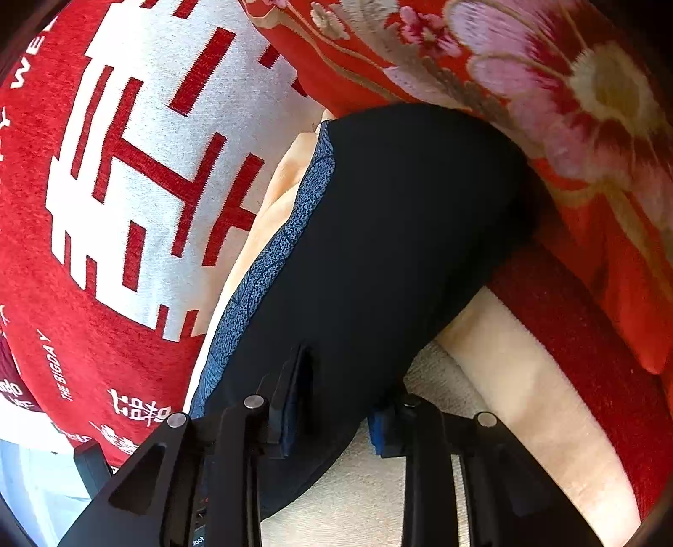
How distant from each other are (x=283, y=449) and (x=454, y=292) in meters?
0.079

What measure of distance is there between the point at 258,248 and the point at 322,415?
163 millimetres

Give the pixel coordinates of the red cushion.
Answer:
[84,253]

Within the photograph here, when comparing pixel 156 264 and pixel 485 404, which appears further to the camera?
pixel 156 264

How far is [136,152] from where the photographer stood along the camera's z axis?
149mm

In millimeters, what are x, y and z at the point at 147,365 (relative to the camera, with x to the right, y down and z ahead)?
(-260, 113, 287)

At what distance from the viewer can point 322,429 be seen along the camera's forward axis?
0.095 meters

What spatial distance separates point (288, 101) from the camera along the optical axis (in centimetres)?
17.0

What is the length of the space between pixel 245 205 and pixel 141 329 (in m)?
0.200

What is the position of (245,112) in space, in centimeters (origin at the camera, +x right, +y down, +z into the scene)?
(-6.8, -13.8, 16.4)

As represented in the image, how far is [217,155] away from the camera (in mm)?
178

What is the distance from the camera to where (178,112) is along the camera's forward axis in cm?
14.4

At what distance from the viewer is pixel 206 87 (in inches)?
5.48

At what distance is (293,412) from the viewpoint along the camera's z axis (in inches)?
3.16

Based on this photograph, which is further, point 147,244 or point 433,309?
point 147,244

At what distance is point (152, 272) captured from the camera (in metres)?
0.214

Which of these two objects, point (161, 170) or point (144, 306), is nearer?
point (161, 170)

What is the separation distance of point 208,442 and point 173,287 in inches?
8.55
